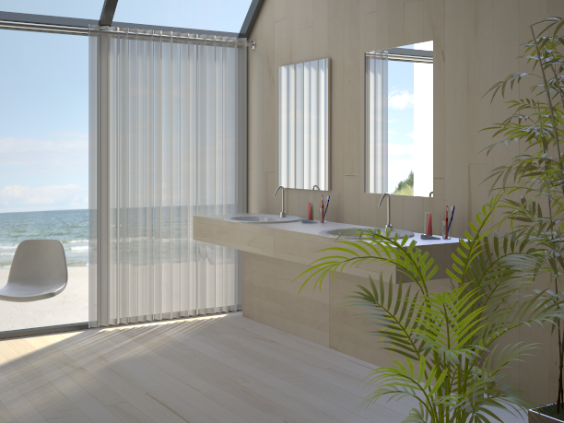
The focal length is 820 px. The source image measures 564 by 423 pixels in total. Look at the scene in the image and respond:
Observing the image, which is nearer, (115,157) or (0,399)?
(0,399)

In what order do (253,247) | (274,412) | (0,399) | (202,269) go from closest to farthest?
1. (274,412)
2. (0,399)
3. (253,247)
4. (202,269)

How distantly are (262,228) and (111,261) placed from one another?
1.33m

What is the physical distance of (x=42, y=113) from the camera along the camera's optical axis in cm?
1542

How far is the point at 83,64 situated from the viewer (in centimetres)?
1557

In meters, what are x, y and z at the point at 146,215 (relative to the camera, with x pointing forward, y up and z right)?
(5.94, -0.02, -0.96)

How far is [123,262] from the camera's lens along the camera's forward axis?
585 cm

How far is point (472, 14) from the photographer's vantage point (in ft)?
13.5

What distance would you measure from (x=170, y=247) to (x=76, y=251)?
10.3 meters

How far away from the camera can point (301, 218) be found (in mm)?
5623

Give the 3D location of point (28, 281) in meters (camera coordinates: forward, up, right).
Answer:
(5.33, -0.43, -1.59)

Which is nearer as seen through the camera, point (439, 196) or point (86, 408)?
point (86, 408)

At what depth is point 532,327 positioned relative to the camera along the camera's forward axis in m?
3.85

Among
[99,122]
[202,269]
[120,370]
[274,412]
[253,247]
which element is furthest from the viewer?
[202,269]

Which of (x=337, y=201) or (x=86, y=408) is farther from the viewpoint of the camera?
(x=337, y=201)

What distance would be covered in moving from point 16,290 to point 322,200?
6.50 feet

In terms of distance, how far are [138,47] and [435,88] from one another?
2394 mm

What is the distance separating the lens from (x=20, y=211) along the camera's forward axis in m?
15.4

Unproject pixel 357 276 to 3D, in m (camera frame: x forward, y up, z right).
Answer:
(4.89, -0.39, 0.45)

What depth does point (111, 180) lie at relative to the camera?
578 cm

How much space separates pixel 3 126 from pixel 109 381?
462 inches

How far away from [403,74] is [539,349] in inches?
68.5

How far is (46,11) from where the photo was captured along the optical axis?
1531cm
